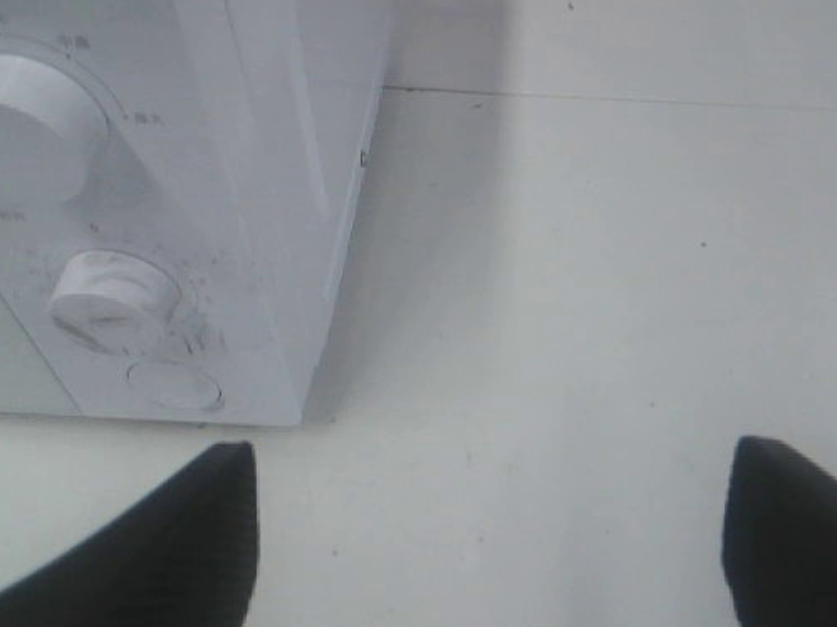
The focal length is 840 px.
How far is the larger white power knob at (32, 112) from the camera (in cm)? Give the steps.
Actual size: about 3.9 cm
Edges: (32, 61), (32, 203)
Apparent size = 203 - 61 = 142 px
Depth = focal length * actual size / apparent size = 840 * 3.9 / 142 = 23.1 cm
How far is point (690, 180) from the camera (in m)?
0.488
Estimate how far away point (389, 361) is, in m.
0.402
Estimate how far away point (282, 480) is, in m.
0.361
